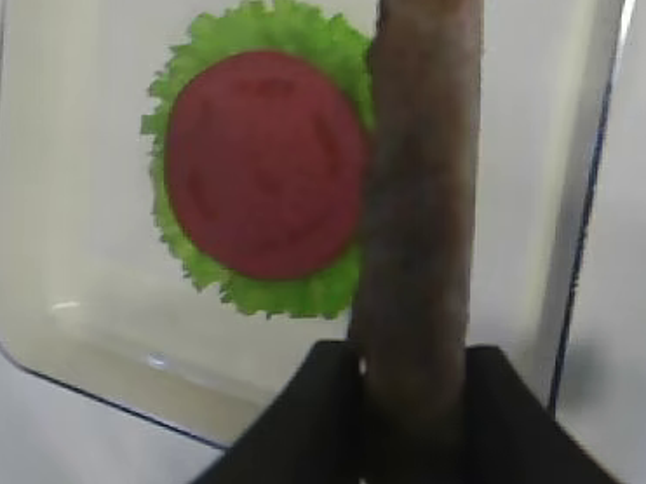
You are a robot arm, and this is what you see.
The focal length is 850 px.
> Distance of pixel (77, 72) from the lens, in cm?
38 centimetres
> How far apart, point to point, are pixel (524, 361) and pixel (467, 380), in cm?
19 centimetres
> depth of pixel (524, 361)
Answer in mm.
289 millimetres
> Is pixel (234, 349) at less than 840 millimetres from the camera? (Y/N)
Y
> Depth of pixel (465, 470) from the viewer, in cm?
10 centimetres
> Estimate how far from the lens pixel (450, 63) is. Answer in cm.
10 centimetres
